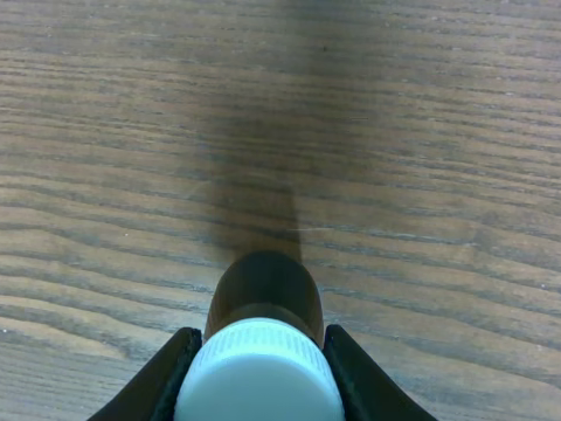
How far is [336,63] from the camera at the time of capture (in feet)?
0.587

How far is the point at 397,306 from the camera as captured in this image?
17.3cm

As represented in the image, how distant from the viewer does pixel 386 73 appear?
0.586 ft

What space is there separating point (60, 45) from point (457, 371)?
24.2 cm

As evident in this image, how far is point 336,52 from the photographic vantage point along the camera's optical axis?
17.9cm

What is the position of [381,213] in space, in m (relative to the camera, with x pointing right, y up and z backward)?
(0.045, -0.001, -0.175)

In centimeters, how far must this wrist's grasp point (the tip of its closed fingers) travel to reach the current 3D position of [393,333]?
9.9

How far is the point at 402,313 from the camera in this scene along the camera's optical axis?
173mm

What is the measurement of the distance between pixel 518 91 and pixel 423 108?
0.139 feet

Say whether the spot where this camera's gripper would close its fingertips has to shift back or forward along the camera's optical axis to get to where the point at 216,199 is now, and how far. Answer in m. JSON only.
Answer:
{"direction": "forward", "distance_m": 0.081}

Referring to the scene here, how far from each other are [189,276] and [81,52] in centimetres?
12.3

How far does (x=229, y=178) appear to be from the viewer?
176mm

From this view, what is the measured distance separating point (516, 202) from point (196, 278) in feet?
0.483

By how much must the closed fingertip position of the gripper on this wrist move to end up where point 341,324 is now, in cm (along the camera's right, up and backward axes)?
(3.5, -1.7, -7.8)

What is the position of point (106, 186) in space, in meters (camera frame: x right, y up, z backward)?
(-0.083, 0.012, -0.176)

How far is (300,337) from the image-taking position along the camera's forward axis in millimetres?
72

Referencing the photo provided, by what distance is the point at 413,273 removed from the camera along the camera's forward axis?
0.570ft

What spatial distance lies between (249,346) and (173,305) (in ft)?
0.388

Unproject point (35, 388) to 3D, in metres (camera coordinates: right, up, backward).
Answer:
(-0.117, -0.085, -0.171)

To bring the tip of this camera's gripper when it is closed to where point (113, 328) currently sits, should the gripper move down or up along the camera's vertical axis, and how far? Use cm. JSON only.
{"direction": "down", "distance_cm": 2.1}

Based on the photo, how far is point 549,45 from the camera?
0.588ft
